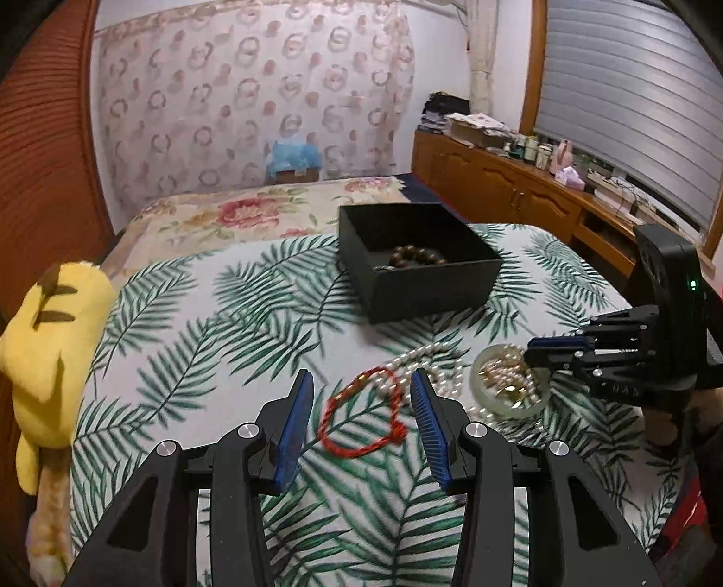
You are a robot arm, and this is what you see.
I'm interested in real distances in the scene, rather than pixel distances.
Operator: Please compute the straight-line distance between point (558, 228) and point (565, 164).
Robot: It comes to 46.5cm.
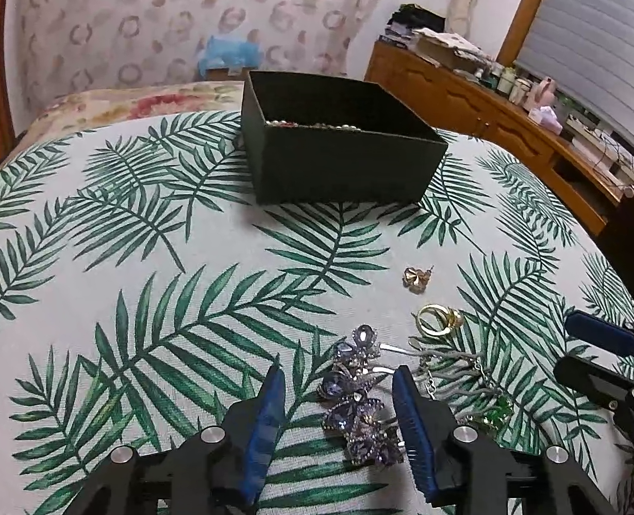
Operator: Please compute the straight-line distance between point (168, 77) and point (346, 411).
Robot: It comes to 214.1cm.
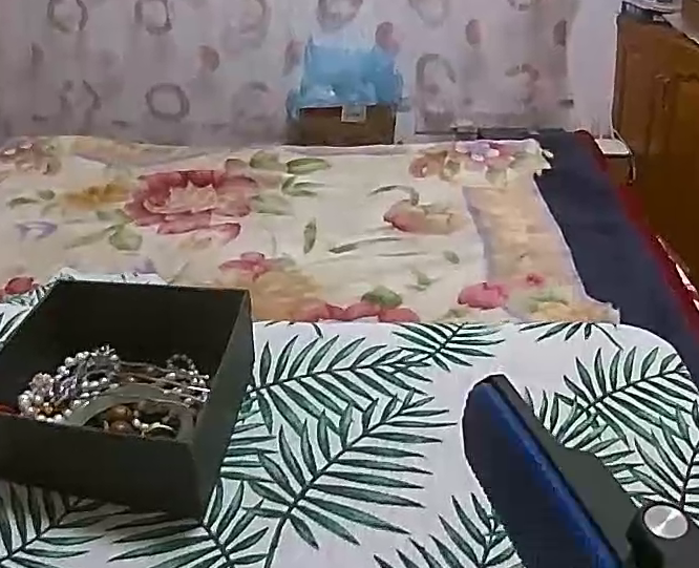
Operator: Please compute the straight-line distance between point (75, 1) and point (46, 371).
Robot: It comes to 202.0cm.
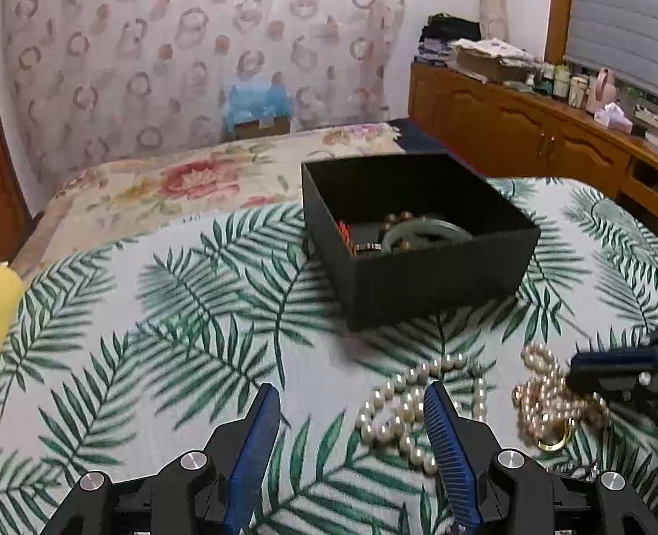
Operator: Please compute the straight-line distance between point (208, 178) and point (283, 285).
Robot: It comes to 95.3cm.
